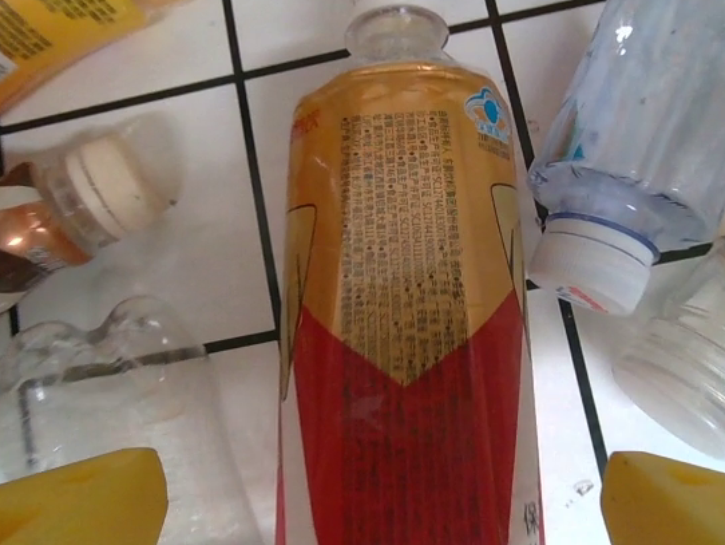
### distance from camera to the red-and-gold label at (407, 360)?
120 mm

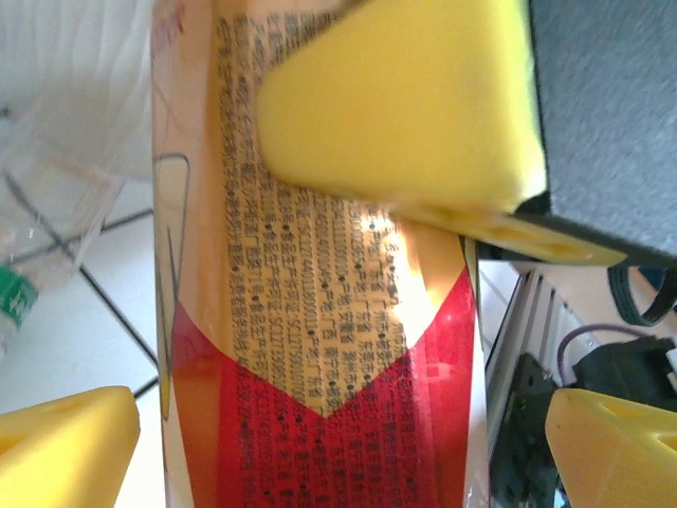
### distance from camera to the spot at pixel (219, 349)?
70 mm

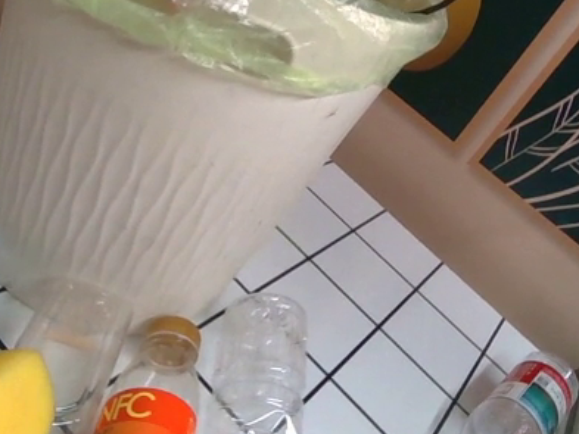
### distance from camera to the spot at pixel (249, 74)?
286 mm

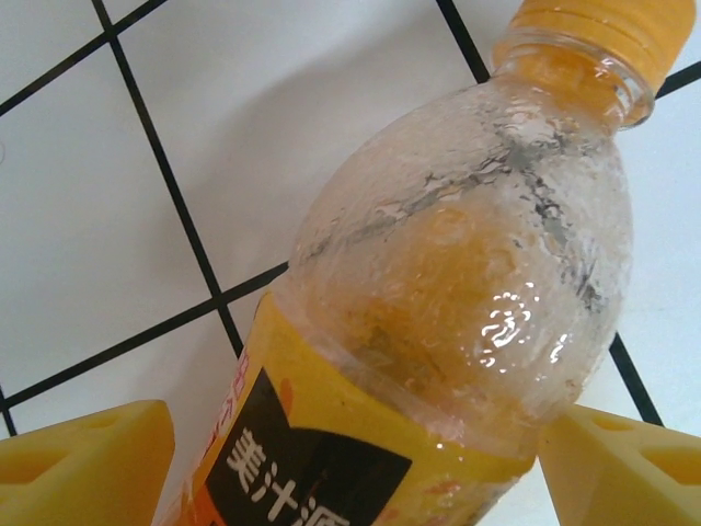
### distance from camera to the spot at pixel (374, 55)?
126 mm

